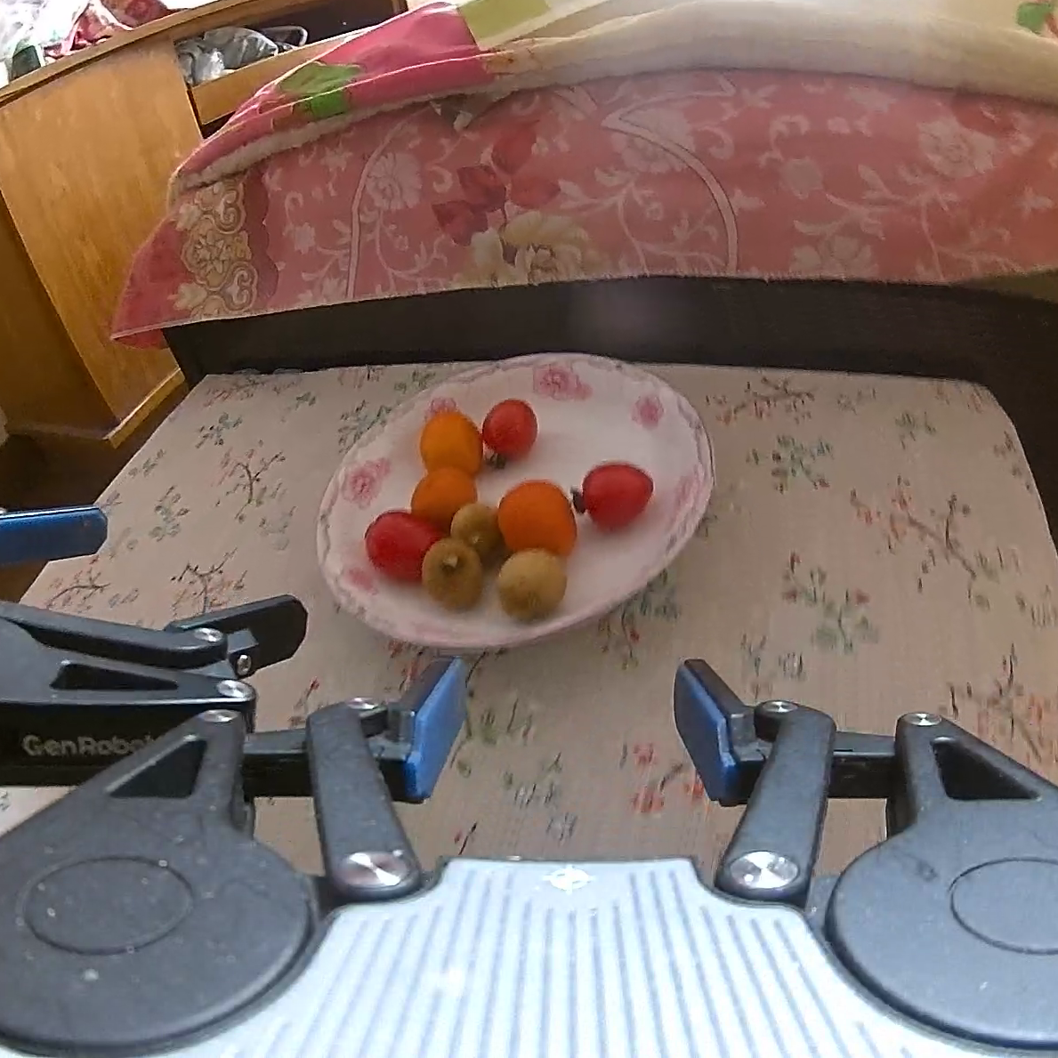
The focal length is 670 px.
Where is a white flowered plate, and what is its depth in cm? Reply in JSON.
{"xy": [598, 409], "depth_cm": 33.9}
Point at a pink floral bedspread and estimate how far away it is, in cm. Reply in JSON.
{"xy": [692, 172], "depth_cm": 31.3}
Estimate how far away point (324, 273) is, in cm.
41.4
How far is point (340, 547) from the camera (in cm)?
29.0
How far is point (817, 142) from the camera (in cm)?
28.2
